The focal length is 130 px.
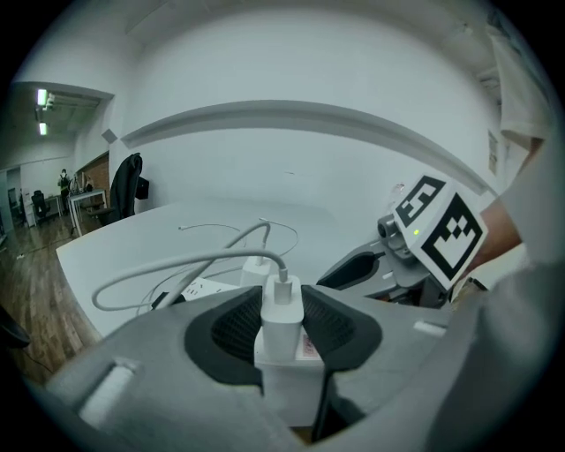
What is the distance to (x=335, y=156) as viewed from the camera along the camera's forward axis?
3.031 feet

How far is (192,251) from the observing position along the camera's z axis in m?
0.299

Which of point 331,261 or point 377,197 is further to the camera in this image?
point 377,197

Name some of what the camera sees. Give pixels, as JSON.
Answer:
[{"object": "white charger", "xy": [282, 339]}]

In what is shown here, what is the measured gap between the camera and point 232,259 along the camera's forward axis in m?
0.292

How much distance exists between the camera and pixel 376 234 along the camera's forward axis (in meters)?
1.061

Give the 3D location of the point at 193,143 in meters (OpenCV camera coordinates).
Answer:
(-0.841, -0.771, 1.022)

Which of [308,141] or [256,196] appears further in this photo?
[256,196]

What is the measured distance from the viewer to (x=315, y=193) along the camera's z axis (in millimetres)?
1036

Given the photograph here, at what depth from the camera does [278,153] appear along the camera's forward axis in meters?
0.976

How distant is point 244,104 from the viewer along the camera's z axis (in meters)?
0.782

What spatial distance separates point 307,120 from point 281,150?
1.041 feet

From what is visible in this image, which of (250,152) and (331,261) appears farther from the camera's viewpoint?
(250,152)

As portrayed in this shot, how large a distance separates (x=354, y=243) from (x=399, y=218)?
0.386 meters

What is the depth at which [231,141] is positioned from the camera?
98.8cm

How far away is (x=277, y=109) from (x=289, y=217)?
886 millimetres

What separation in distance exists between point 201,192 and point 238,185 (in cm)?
41.3

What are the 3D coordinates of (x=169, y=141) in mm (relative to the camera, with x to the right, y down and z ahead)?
(-1208, -884, 1034)
